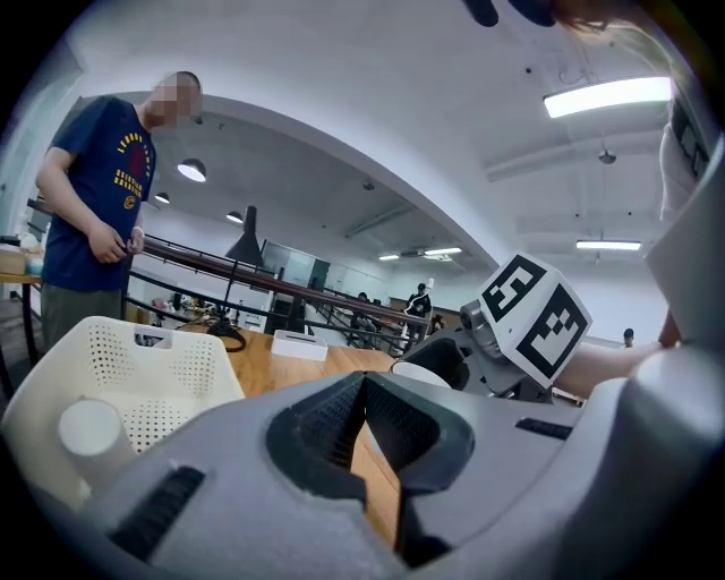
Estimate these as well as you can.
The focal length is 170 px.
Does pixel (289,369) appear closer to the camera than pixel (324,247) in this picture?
Yes
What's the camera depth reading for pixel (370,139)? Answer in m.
1.18 m
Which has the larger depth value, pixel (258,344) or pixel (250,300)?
Pixel (250,300)
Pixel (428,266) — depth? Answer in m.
5.61 m
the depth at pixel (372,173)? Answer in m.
1.36 m
